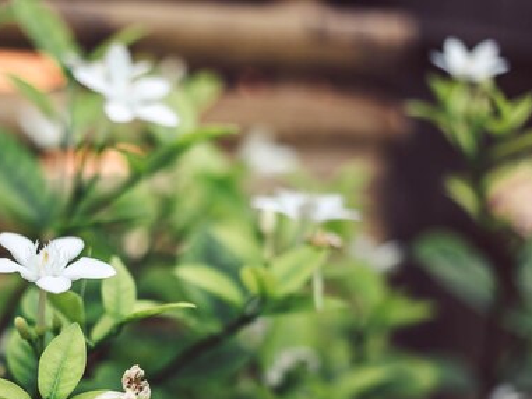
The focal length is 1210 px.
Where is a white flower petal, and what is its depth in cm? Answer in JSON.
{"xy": [88, 269], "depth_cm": 31.4}
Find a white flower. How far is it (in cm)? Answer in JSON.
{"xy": [46, 262], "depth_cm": 31.5}
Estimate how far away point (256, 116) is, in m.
0.65
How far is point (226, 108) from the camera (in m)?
0.64
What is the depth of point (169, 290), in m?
0.42
